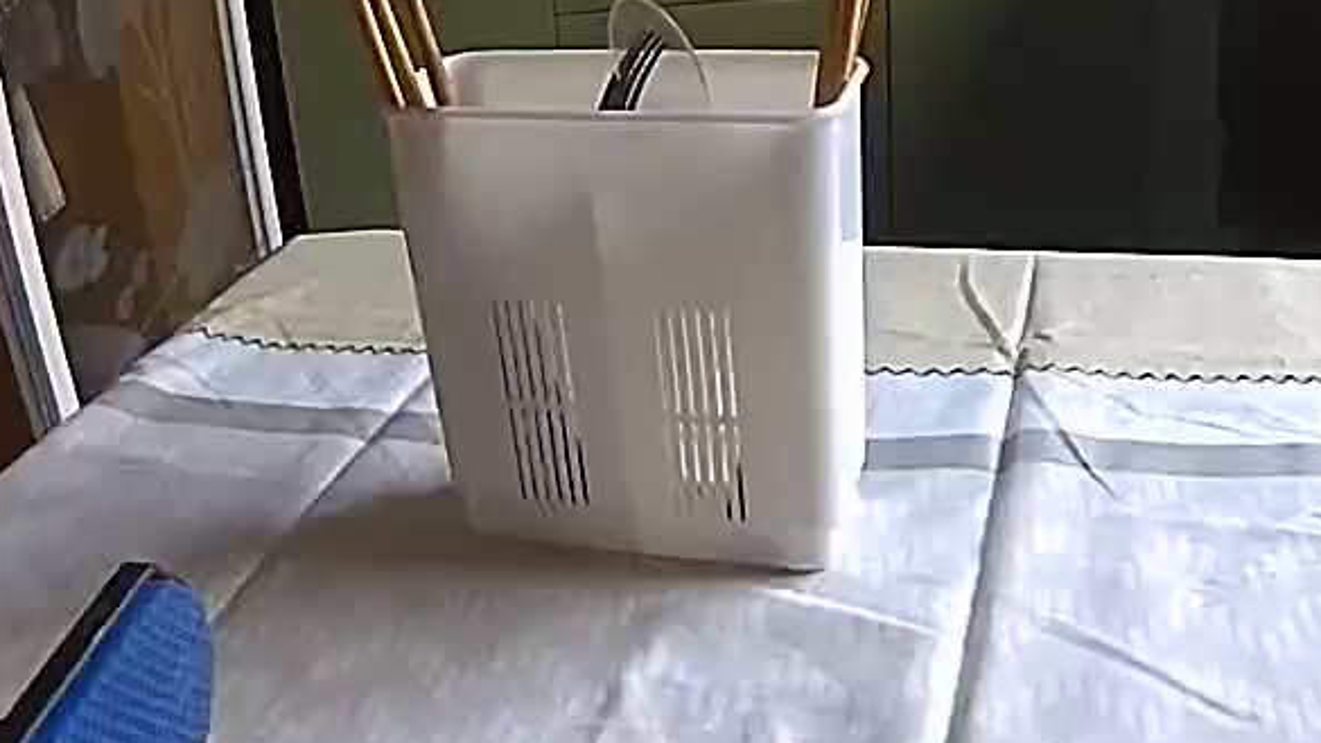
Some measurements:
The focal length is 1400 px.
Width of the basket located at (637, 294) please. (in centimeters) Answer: 14.1 cm
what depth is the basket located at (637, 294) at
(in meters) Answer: 0.414 m
